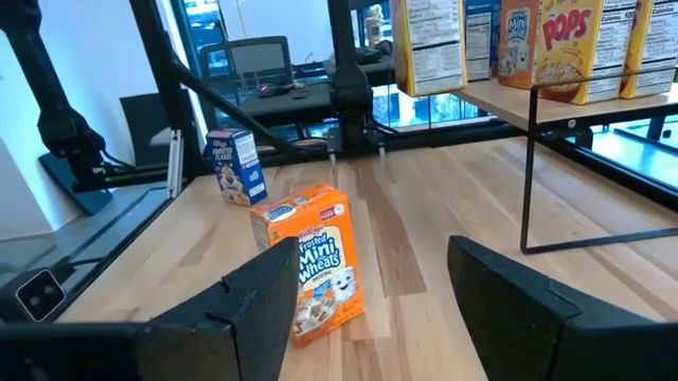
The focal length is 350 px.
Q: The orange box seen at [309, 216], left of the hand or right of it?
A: left
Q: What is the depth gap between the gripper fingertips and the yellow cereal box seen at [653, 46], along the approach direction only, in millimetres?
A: approx. 259mm
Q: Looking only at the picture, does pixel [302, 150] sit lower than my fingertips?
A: no
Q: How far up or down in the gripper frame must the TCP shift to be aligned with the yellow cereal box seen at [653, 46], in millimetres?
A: 71mm up
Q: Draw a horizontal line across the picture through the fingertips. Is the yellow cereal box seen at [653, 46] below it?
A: no
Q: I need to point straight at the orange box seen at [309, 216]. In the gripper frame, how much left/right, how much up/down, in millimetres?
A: 39mm left, then 58mm down
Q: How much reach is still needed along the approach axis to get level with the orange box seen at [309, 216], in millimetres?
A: approx. 152mm
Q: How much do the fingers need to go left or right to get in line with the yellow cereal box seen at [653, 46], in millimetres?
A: 282mm right
